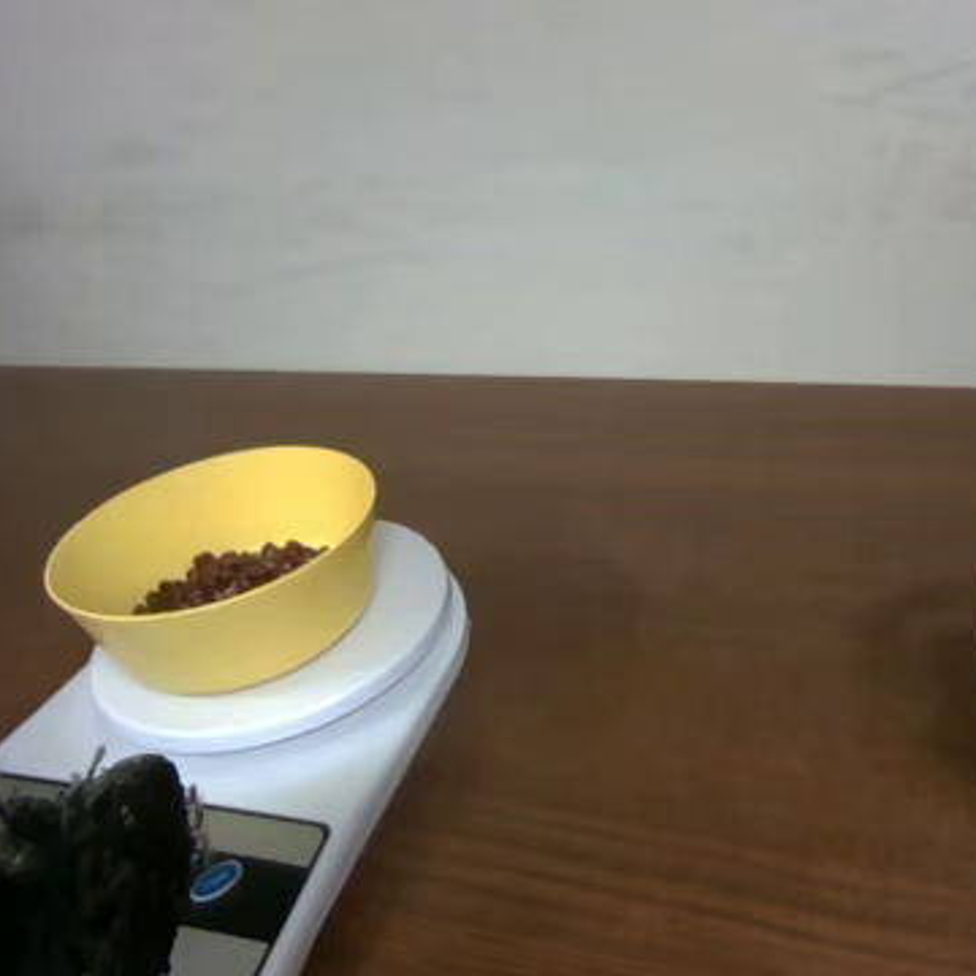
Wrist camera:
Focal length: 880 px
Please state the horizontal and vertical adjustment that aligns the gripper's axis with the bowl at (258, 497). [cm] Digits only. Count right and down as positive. (-15.9, 9.4)
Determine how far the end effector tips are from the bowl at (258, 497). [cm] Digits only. 33.3
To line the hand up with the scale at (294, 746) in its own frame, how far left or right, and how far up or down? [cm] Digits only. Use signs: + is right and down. (-11.5, 14.1)
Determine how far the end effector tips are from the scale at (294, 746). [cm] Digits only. 25.0
